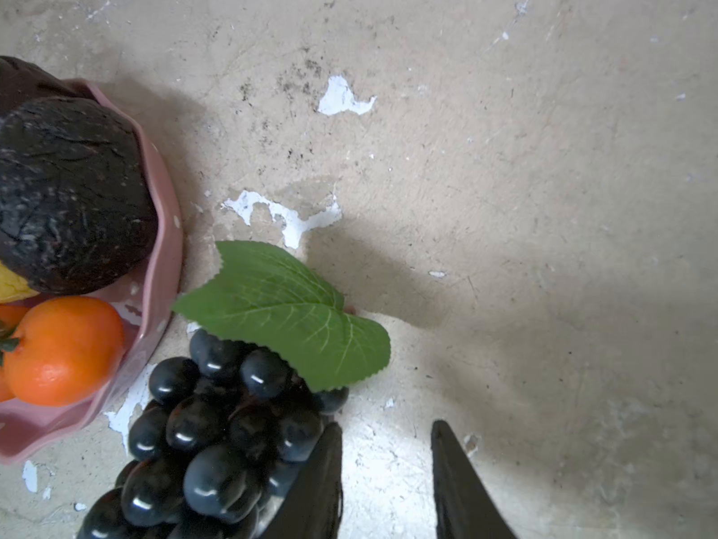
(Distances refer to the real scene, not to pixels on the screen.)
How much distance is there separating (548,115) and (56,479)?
1.056 ft

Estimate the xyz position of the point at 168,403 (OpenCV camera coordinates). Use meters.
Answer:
(-0.077, 0.051, 0.129)

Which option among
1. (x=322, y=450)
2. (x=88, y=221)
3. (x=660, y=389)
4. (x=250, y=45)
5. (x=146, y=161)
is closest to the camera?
(x=322, y=450)

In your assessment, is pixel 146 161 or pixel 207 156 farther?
pixel 207 156

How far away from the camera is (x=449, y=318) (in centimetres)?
13.4

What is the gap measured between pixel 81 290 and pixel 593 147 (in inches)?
9.29

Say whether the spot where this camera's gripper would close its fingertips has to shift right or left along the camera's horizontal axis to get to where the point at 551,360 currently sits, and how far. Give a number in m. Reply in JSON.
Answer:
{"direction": "right", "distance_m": 0.073}

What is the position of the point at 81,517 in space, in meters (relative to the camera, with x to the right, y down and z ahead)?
(-0.154, 0.129, 0.182)

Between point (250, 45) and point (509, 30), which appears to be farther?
point (250, 45)

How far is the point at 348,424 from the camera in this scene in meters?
0.143

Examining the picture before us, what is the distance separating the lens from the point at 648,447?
0.355 feet

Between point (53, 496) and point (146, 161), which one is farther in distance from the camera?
point (53, 496)

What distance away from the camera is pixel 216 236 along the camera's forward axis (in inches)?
6.88

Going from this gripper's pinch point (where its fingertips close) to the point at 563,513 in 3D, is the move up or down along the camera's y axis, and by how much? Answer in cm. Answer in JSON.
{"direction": "down", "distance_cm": 4.0}

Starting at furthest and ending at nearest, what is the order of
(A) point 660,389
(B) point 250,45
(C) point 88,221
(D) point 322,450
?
1. (B) point 250,45
2. (C) point 88,221
3. (A) point 660,389
4. (D) point 322,450

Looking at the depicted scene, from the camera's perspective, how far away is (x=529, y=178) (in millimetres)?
131

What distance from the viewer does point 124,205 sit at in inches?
5.70

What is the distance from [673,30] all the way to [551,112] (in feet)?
0.190

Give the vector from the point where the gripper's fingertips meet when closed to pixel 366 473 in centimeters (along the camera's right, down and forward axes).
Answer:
(-0.4, 3.6, 4.4)

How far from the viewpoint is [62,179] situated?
0.421 feet

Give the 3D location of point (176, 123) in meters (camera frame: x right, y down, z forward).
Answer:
(-0.109, -0.082, 0.192)

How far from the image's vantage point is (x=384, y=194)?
149 mm

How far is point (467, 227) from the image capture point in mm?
136

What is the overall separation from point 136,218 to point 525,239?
0.179m

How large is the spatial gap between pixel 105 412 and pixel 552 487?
23.4 centimetres

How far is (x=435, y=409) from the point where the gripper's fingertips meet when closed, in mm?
46

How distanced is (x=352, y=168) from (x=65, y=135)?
11.8 centimetres
